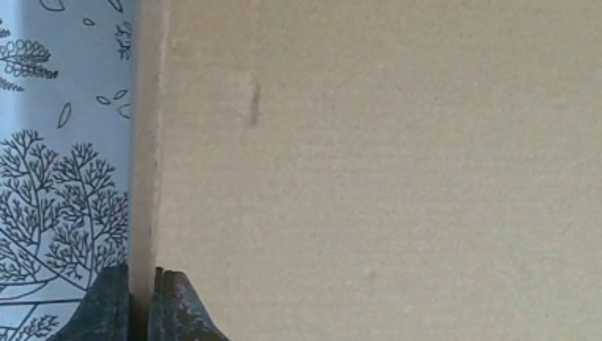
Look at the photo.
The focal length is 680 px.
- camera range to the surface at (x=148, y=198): 4.7 in
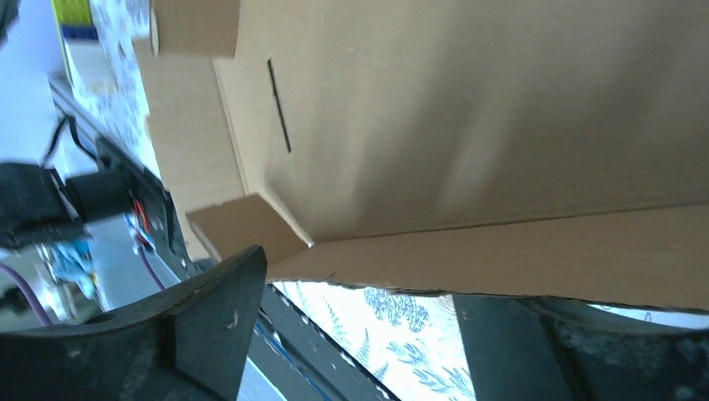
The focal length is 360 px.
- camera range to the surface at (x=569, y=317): 2.8 in
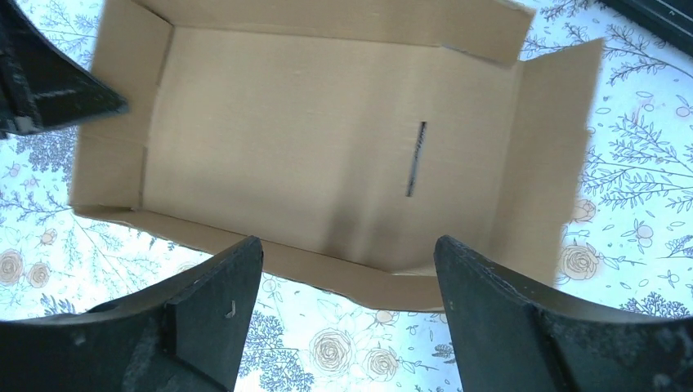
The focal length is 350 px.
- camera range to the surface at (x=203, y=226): 12.4 in
